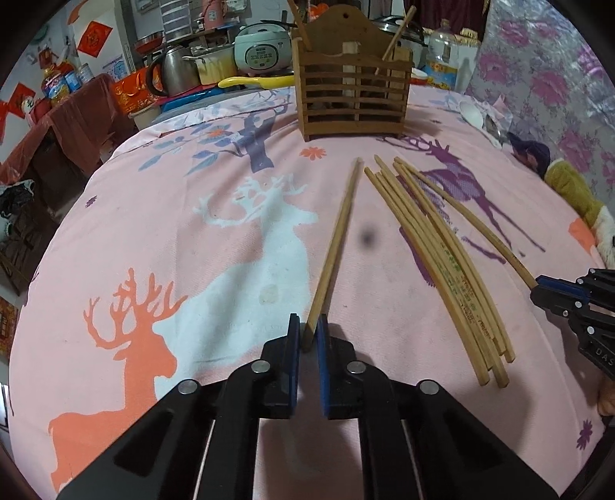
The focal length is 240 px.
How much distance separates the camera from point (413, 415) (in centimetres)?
6.1

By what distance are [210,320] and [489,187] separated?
317 millimetres

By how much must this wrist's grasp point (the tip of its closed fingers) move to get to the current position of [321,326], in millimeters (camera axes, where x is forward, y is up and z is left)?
(-19, 3, -6)

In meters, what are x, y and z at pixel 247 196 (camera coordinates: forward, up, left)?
(0.200, 0.058, 0.054)

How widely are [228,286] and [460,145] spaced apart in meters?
0.364

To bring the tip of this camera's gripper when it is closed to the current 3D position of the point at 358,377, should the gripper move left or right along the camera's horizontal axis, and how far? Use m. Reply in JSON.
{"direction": "right", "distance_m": 0.018}

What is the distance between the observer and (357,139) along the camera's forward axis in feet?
0.900

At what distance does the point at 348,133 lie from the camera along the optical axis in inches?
11.22

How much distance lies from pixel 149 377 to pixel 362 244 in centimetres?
16.8

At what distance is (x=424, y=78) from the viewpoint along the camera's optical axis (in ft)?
1.522

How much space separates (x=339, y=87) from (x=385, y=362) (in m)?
0.283

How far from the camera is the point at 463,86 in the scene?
1.737 ft

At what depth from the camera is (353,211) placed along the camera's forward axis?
0.187 metres

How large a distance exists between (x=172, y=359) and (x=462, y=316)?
0.181 m

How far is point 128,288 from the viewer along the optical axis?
143 mm

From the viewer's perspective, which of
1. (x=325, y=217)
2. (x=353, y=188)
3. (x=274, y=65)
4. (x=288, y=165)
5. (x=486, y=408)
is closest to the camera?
(x=486, y=408)

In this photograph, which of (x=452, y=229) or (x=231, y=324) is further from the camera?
(x=452, y=229)

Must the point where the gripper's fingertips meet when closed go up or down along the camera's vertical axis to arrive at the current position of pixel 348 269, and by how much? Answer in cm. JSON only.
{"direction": "up", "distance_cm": 3.0}

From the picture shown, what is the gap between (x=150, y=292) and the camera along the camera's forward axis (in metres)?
0.142

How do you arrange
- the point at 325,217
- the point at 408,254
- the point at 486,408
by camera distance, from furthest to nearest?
the point at 325,217 → the point at 408,254 → the point at 486,408

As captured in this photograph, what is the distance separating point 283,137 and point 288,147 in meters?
0.031

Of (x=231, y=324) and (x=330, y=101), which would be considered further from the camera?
(x=330, y=101)

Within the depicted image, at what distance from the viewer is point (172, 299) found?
0.139 meters

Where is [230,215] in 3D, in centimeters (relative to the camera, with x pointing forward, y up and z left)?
(18.5, 3.8, 6.5)

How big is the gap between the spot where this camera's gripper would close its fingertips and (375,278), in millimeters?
53

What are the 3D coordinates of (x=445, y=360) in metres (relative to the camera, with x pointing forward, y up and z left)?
(0.113, -0.058, -0.080)

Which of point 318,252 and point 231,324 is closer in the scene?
point 231,324
